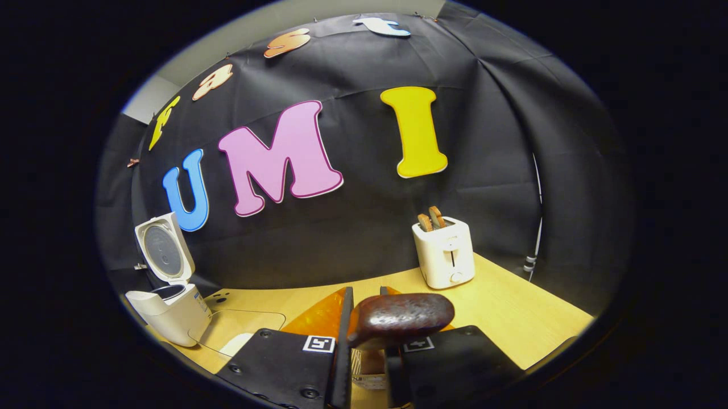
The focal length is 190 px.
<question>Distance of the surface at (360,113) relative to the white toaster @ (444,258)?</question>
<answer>About 48.1 centimeters.</answer>
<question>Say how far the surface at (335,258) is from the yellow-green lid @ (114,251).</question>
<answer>No yellow-green lid in view, so I can't say.</answer>
